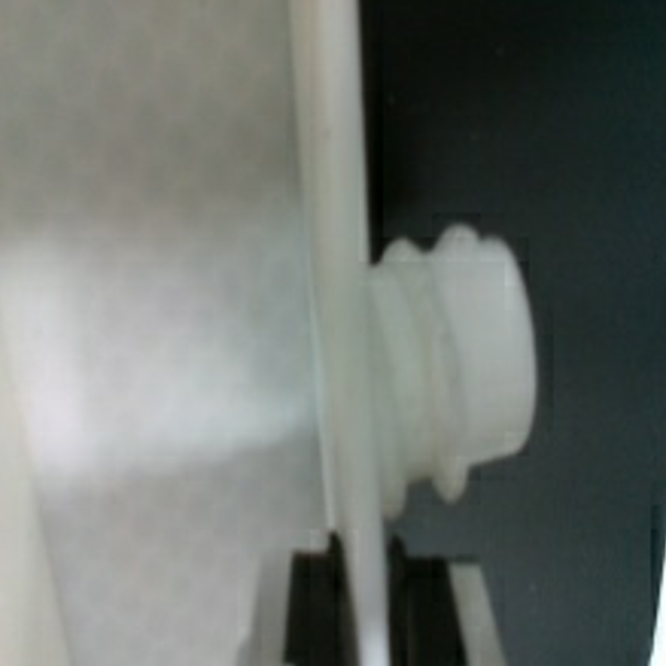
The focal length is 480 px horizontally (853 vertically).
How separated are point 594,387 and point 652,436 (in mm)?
21

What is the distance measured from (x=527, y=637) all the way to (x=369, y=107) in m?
0.09

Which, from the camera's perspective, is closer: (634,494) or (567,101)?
(567,101)

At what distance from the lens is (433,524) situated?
4.71 inches

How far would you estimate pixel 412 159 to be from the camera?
3.97 inches

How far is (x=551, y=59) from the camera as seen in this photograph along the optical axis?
102 millimetres

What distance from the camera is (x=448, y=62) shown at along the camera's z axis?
3.87 inches

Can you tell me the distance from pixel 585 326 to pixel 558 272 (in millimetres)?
12

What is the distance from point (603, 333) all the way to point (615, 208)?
1.7cm

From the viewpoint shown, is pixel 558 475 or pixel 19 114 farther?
pixel 558 475

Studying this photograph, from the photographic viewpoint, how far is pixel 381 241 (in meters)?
0.10

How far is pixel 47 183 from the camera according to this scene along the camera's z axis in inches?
3.96

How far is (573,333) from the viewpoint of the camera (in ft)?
0.38

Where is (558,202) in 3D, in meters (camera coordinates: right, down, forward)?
(0.051, -0.017, 0.108)

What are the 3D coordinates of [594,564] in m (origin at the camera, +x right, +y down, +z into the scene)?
(0.071, 0.035, 0.130)

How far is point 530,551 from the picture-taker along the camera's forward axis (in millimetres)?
126

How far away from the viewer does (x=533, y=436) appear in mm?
119

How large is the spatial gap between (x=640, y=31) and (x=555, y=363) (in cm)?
4.5

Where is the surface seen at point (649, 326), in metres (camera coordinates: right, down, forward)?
(0.079, -0.001, 0.119)

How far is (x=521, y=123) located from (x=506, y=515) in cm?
5.5

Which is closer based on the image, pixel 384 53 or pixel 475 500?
pixel 384 53
